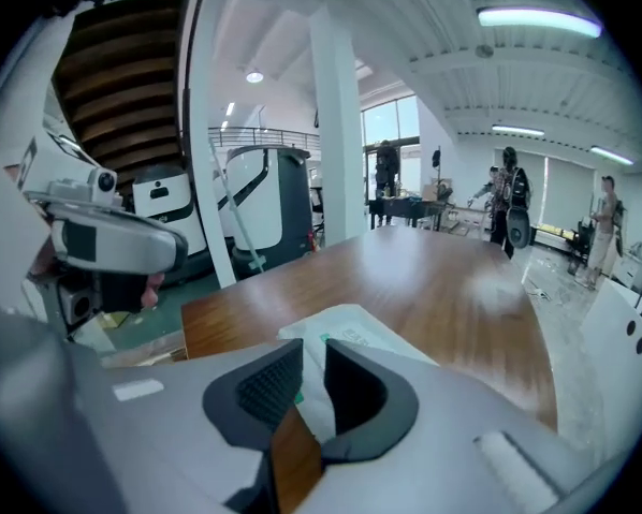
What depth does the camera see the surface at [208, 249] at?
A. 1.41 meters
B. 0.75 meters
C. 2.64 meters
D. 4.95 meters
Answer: A.
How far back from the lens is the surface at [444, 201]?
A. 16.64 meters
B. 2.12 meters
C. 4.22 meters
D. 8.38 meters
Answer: B.
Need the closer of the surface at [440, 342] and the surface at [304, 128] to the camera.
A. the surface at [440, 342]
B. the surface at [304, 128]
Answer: A.
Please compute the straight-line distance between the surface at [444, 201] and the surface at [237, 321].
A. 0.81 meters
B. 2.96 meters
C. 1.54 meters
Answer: B.
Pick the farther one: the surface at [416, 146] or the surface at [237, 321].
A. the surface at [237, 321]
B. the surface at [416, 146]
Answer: B.
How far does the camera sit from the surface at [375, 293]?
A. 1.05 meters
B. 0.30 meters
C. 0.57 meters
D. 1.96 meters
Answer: B.
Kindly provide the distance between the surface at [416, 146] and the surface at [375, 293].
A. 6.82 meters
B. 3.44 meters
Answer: A.
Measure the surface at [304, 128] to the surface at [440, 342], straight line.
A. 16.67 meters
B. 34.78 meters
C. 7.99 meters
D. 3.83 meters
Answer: C.
